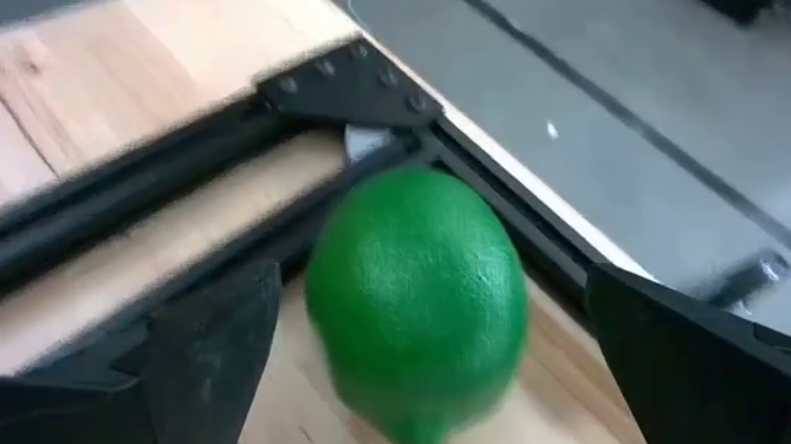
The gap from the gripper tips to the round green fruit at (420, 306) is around 0.6 inches.
